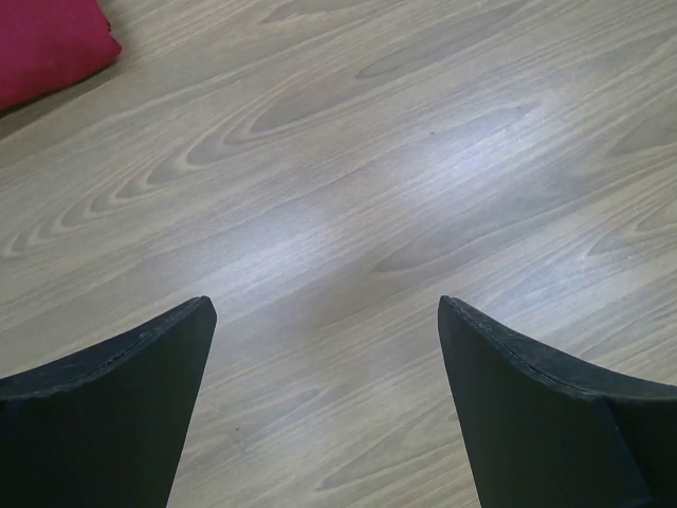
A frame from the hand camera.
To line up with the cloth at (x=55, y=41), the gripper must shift left.
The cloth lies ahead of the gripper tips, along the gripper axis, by 22.1 centimeters.
